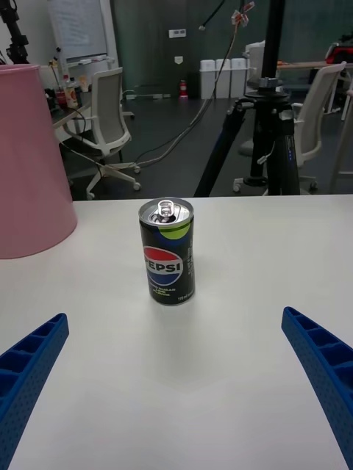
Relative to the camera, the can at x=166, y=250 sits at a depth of 10.5 in.
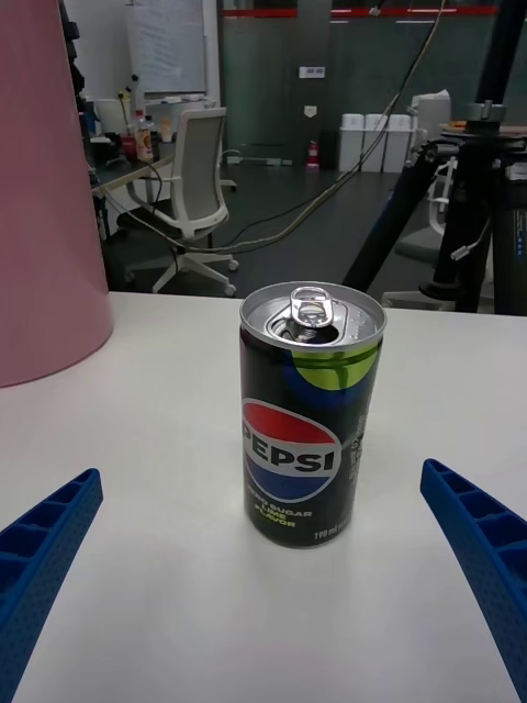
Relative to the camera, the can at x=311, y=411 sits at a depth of 5.7 in.
